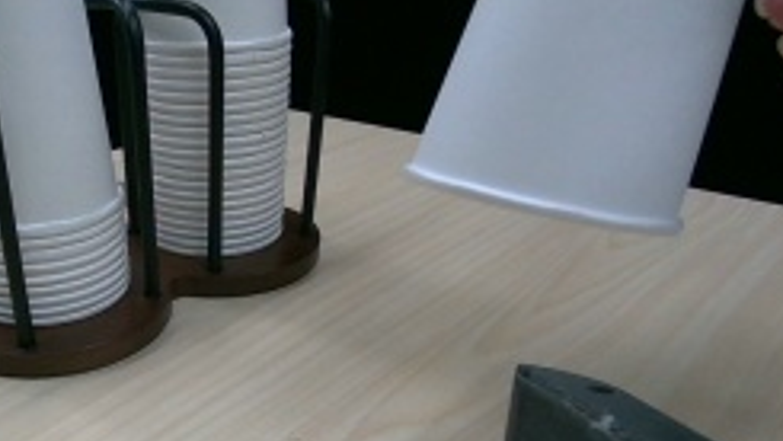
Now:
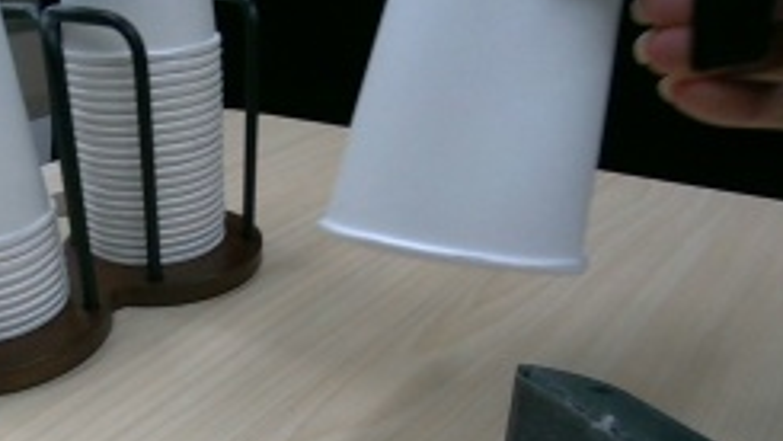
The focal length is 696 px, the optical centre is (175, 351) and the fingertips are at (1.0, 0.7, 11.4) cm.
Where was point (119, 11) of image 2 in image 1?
[199, 1]
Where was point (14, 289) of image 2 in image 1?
[80, 272]
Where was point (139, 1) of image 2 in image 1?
out of view
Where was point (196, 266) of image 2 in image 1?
[254, 259]
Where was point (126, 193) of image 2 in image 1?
[191, 183]
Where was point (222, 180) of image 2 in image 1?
[283, 175]
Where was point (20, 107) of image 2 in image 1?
[98, 92]
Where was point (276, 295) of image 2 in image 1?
[334, 291]
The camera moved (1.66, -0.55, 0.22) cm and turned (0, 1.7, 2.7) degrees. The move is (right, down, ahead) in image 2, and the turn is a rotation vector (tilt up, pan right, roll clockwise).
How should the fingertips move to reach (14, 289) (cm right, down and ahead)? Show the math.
In image 1: (80, 272)
Lens distortion: small
With the camera's turn undone = (80, 272) rotated by (0, -1.7, -2.7) degrees = (55, 277)
Disparity in x = 55 - 14 = 41 px
Pixels from centre = 55 - 175 = -120 px
Depth = (focal length · move right - pixels from centre · move ahead) / disparity = (696 · 1.66 - (-120) · 0.22) / 41 = (1155.36 - (-26.4)) / 41 = 1181.76 / 41 = 28.8 cm
Right of the camera = (x - centre x) · depth / focal length = (14 - 175) · 28.8 / 696 = -6.7 cm
Down from the camera = (y - centre y) · depth / focal length = (289 - 351) · 28.8 / 696 = -2.6 cm
From the fingertips = (right, down, depth) - fingertips = (-6.7, -2.6, 28.8) - (1.0, 0.7, 11.4) = (-7.7, -3.3, 17.4) cm
Between the fingers? no
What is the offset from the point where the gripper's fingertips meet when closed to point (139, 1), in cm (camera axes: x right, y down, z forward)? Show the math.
In image 1: out of view, so can't triangulate
Depth ≈ 28.5 cm
Right of the camera ≈ -1.5 cm
Down from the camera ≈ -14.5 cm
From the fingertips = (right, down, depth) - fingertips = (-1.5, -14.5, 28.5) - (1.0, 0.7, 11.4) = (-2.5, -15.2, 17.1) cm
Between the fingers? no
